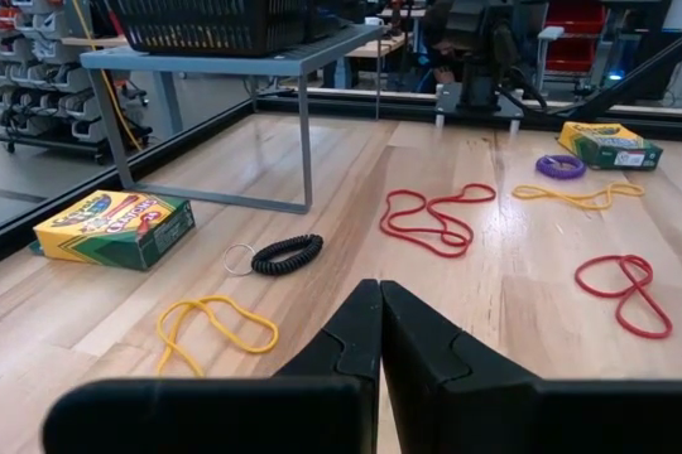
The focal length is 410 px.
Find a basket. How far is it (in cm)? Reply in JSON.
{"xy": [195, 27], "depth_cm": 32.0}
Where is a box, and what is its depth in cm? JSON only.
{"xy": [119, 228], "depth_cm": 31.3}
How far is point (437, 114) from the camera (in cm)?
61.0
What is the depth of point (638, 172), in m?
0.462
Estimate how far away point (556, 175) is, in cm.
45.0
